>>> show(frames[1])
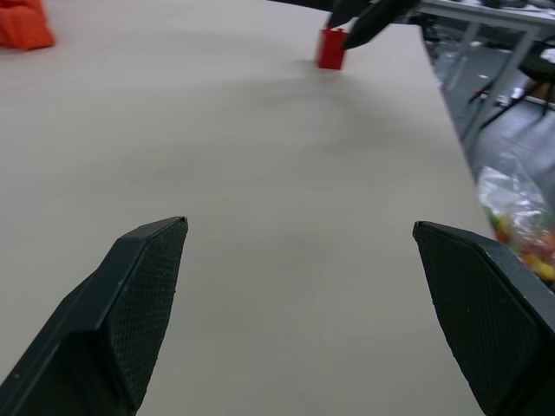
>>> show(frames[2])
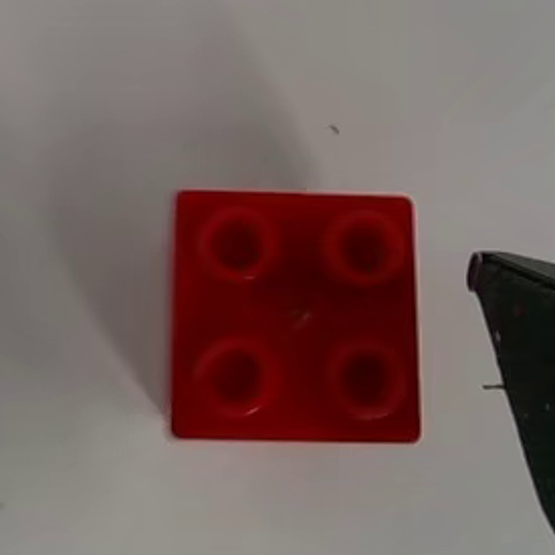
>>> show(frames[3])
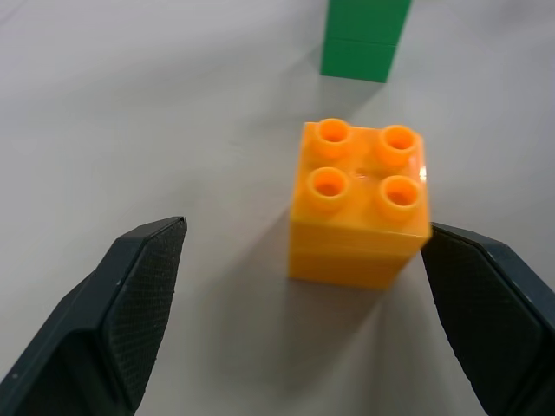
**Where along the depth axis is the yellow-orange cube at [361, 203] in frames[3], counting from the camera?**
Approx. 7.8 cm

